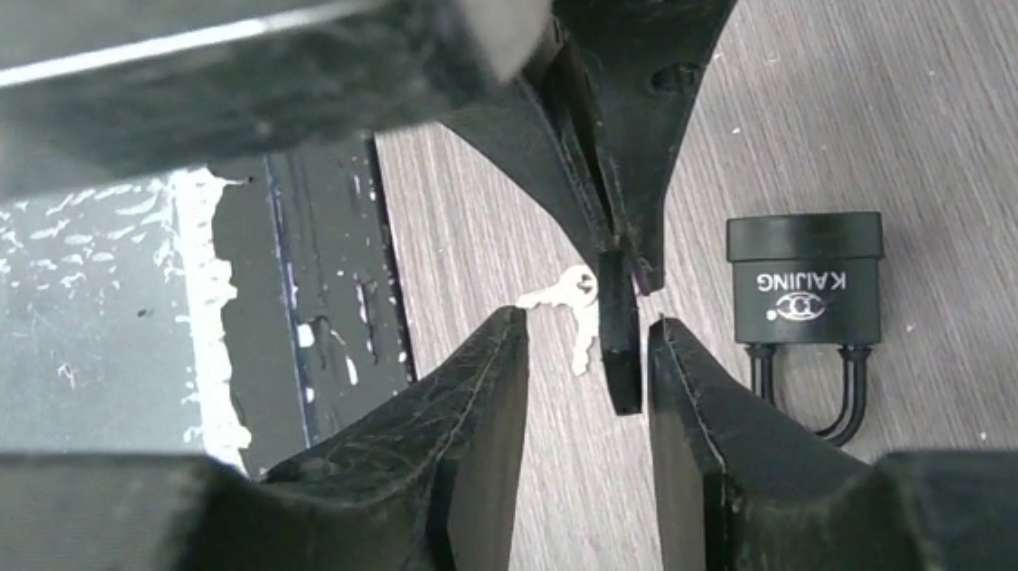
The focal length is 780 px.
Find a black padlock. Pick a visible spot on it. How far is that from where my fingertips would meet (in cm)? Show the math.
Where the fingertips would meet: pixel (584, 331), depth ≈ 14.9 cm
Black padlock: pixel (807, 257), depth ≈ 28.2 cm
Forward = object depth − fingertip depth = 28.2 − 14.9 = 13.3 cm
Right of the fingertips ≈ 7.7 cm
Down from the fingertips ≈ -1.2 cm
Straight-line distance = √(forward² + right² + down²) = √(13.3² + 7.7² + (-1.2)²) = 15.4 cm
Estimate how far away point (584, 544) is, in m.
0.326
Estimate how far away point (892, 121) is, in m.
0.305
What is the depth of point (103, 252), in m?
0.448
